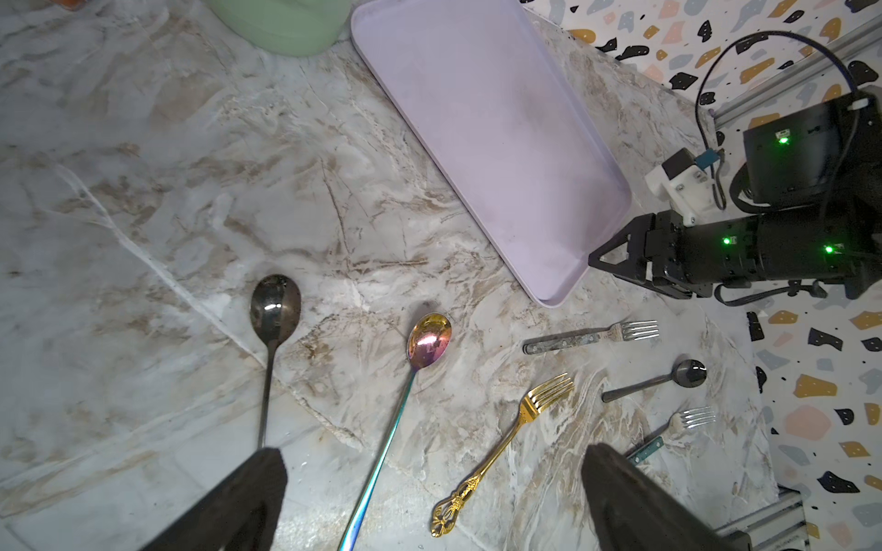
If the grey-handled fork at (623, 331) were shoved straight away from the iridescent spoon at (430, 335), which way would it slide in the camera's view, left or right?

Right

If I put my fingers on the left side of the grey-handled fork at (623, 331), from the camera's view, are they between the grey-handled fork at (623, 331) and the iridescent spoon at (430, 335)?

Yes

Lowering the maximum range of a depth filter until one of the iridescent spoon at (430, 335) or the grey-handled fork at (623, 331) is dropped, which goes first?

The grey-handled fork

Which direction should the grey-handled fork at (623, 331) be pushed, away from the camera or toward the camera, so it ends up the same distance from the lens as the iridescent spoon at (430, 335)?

Toward the camera

